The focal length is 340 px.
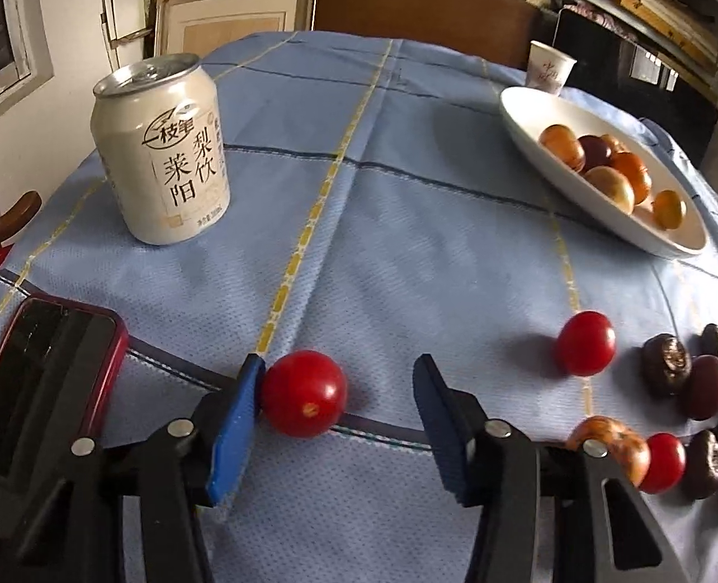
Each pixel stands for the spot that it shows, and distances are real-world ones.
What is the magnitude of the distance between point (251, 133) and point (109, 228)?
0.426 ft

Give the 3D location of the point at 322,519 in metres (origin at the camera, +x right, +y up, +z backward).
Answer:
(-0.011, -0.079, -0.100)

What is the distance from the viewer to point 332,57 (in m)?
0.377

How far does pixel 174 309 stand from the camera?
14.2 centimetres

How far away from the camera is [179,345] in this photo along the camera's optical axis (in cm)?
13.3

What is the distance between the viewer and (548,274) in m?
0.182

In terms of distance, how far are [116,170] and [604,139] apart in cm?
39.8

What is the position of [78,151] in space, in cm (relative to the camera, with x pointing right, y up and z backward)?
(-97.8, 48.6, -83.0)

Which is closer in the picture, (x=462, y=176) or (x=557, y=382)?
(x=557, y=382)

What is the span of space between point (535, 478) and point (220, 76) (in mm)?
397

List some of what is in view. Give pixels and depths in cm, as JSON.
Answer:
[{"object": "red tomato", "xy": [585, 343], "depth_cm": 12.9}]

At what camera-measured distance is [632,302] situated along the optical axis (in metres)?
0.177

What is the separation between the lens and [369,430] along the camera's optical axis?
0.123 meters

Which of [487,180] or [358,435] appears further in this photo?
[487,180]

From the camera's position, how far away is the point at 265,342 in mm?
139

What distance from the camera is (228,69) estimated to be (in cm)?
30.6

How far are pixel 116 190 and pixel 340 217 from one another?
0.122m

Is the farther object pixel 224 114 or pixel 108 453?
pixel 224 114
